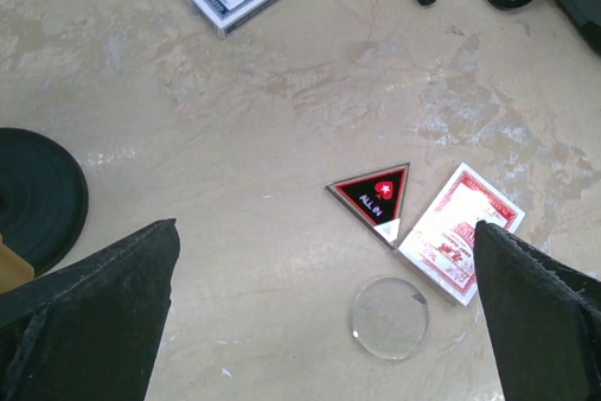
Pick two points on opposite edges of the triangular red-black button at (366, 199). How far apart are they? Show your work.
Actual size ≈ 5.3 cm
Endpoints: (334, 195), (401, 205)
Size in the image = √((401 − 334)² + (205 − 195)²) = 68 px
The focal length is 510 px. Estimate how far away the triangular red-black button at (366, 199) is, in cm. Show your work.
Distance from the camera = focal length × actual size ÷ size in the image = 510 × 5.3 ÷ 68 = 39.8 cm
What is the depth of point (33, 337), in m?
0.078
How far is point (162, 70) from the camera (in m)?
0.397
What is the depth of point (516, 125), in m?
0.445
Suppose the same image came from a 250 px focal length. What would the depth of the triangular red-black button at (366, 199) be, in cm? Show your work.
Distance from the camera = focal length × actual size ÷ size in the image = 250 × 5.3 ÷ 68 = 19.5 cm
